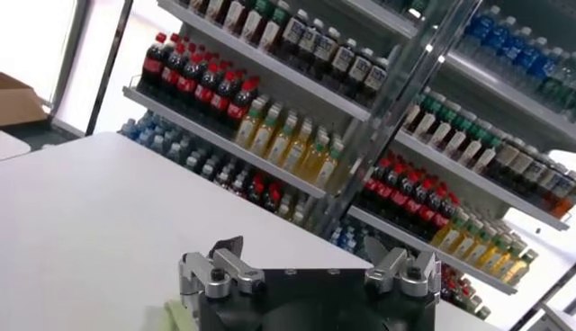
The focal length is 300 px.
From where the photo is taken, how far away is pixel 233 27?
1112 millimetres

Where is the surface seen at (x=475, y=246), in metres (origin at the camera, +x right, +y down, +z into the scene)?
(0.813, 0.328, 1.275)

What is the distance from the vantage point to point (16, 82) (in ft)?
5.715

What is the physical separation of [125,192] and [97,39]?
1.666 metres

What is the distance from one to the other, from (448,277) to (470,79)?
0.903 meters

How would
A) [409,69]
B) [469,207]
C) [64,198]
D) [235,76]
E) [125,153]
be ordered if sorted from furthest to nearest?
[469,207] → [235,76] → [409,69] → [125,153] → [64,198]

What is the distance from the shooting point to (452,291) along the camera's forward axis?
134.3 centimetres

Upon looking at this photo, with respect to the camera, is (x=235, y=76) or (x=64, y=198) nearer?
(x=64, y=198)

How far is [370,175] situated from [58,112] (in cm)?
192.0

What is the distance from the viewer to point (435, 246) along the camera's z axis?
1.291 meters

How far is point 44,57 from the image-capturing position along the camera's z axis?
1760mm

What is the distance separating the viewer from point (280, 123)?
1.224 metres

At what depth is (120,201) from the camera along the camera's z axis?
46.5cm

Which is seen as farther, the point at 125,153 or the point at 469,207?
the point at 469,207

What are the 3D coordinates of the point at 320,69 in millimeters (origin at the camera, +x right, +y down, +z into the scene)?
(127, -389, 1149)

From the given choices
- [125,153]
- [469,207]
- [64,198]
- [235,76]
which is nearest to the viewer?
[64,198]

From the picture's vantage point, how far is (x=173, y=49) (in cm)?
112.6

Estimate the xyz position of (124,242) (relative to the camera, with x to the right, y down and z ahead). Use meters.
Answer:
(-0.222, 0.098, 0.400)

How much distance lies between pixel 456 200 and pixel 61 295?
1.344 meters

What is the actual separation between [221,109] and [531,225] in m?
1.765

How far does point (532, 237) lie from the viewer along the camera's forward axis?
1683 millimetres

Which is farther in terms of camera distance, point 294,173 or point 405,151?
point 405,151

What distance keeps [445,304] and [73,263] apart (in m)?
0.761
